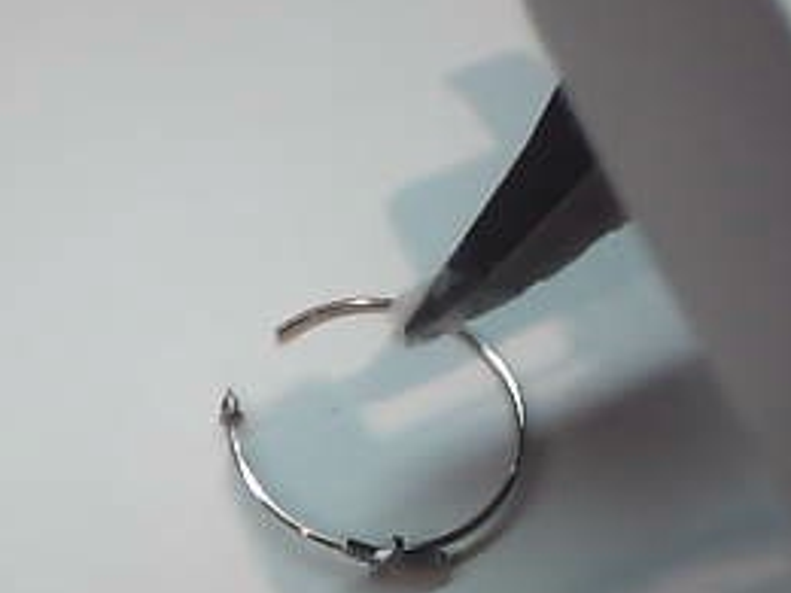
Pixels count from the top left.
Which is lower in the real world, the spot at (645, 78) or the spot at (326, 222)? It's the spot at (326, 222).
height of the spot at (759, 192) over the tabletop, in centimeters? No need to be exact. Its height is 15 centimetres.
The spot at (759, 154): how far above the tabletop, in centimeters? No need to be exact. Its height is 15 centimetres.
